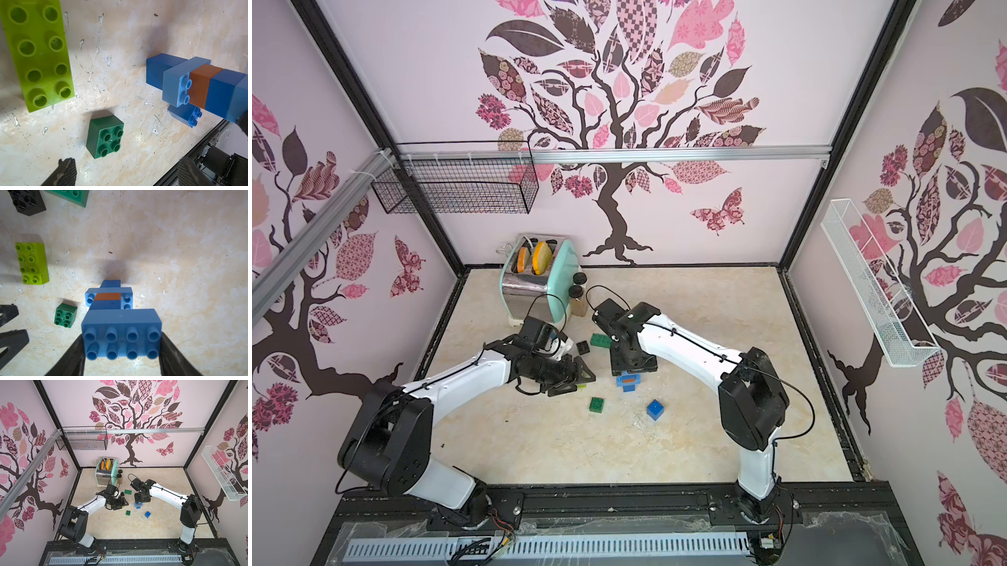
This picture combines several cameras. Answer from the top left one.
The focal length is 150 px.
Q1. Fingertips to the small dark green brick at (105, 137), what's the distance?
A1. Around 6.0 cm, I'd say.

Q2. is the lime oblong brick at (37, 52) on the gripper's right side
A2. no

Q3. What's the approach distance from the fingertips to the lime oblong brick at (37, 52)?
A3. Roughly 2.7 cm.

